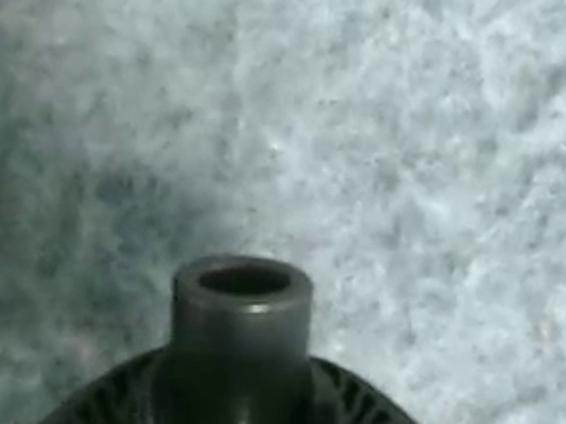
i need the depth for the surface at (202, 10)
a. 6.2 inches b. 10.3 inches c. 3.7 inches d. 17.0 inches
a
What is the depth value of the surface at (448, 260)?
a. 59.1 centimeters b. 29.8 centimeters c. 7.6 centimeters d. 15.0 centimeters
d
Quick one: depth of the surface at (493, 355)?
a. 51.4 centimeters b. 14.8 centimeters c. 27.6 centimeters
b
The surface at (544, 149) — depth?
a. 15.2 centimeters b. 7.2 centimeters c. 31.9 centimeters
a
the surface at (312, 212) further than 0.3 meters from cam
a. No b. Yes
a
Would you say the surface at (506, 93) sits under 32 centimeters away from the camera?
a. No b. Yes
b
